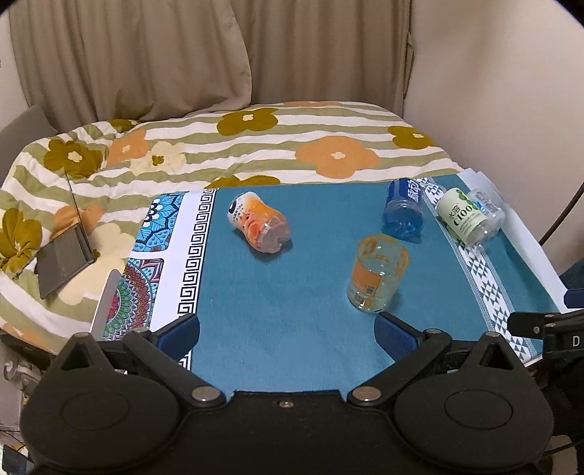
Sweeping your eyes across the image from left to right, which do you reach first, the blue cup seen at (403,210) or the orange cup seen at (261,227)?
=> the orange cup
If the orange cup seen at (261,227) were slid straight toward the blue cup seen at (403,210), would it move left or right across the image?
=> right
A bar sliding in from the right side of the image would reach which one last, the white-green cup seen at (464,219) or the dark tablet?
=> the dark tablet
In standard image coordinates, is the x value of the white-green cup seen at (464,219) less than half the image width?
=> no
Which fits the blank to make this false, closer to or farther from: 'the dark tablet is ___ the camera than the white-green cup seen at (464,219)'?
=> closer to
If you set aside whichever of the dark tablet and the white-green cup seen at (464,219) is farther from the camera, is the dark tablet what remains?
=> no
